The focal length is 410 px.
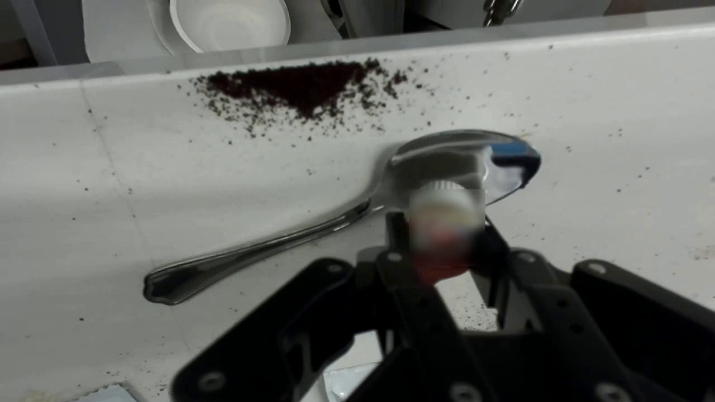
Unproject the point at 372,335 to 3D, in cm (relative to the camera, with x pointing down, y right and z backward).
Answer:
(7.7, 0.7, -23.7)

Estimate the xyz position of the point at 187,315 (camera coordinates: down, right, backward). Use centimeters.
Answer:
(6.1, -9.3, -22.0)

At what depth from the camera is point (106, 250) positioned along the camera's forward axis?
19.6 cm

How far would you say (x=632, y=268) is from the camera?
226mm

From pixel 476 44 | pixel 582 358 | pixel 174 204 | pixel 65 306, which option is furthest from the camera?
pixel 65 306

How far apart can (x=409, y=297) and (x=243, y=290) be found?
0.14m

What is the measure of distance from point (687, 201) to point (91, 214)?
286mm

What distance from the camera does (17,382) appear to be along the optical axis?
23.4 centimetres

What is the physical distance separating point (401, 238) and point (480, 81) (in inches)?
3.00

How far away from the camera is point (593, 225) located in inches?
8.24

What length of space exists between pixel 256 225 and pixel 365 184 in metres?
0.06

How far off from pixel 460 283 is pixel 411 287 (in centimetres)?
12.8

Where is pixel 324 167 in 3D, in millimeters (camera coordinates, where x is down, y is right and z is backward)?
(-16, -16, -183)

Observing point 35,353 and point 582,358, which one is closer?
point 582,358

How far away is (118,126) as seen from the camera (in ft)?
0.55

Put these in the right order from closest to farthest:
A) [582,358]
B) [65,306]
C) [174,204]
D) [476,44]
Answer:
[582,358]
[476,44]
[174,204]
[65,306]

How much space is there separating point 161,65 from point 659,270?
270 millimetres

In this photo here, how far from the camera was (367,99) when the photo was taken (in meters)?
0.17

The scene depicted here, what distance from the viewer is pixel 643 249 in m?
0.22

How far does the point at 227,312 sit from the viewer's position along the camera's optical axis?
0.724ft

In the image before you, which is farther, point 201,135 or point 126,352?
point 126,352

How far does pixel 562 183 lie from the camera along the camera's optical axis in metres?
0.20

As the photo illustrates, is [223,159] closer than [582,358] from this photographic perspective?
No
